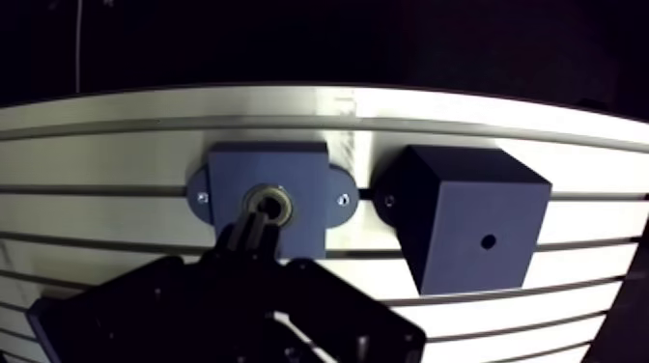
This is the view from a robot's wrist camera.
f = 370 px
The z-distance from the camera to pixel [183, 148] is 9.6 in.
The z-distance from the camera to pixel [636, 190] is 10.4 in.
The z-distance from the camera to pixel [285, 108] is 9.2 in.
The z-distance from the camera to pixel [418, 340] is 3.7 in.
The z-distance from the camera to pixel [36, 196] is 10.0 in.
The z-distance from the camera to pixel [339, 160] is 9.8 in.
